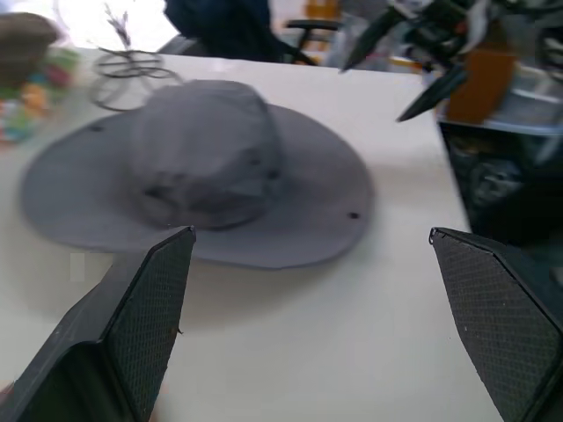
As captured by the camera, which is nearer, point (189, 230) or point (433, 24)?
point (189, 230)

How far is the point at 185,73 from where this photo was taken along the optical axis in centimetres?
63.4

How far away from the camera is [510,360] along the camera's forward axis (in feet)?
0.225

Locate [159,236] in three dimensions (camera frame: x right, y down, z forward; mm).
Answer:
(-31, 7, 89)

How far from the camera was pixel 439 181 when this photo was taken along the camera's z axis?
0.432 meters

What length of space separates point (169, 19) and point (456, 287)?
1.040 m

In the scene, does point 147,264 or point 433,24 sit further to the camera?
point 433,24

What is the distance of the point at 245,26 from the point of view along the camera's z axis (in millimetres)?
945

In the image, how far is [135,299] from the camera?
6.5 centimetres

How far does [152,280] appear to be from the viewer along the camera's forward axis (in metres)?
0.073

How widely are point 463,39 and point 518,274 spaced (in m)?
0.333

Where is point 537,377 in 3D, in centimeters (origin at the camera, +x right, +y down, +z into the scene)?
(4.6, 3.0, 6.1)

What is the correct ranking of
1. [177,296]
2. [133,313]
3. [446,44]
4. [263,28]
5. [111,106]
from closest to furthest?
[133,313], [177,296], [446,44], [111,106], [263,28]

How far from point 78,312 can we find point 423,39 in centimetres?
37.6

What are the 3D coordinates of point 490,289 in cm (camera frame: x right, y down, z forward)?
(4.6, 1.7, 7.5)

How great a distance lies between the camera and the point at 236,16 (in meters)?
0.922

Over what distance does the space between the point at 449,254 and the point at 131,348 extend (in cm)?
8.0

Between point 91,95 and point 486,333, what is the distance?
0.649 metres

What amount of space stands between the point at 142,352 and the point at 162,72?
0.657m

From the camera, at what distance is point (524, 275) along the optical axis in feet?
0.223

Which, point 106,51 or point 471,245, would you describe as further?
point 106,51

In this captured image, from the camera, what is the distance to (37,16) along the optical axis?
0.531m

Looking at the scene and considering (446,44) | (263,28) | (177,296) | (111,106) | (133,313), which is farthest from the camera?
(263,28)
